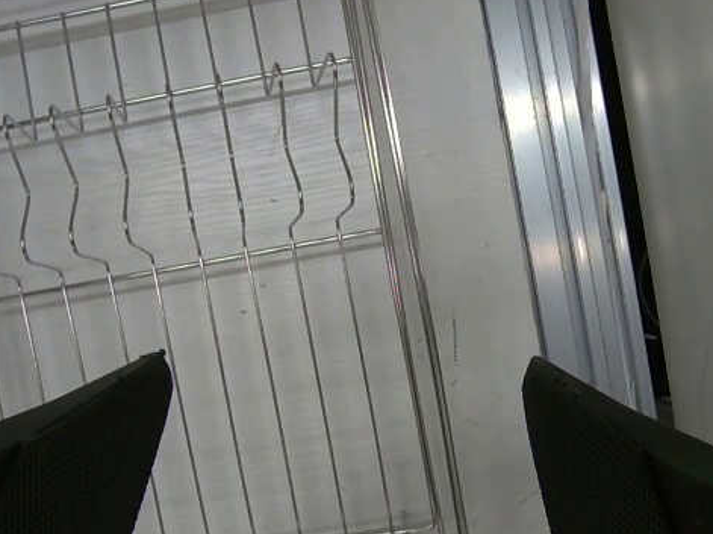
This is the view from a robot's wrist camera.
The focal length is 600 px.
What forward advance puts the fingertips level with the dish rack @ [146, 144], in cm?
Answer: ~25.0 centimeters
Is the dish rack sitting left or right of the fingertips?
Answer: left
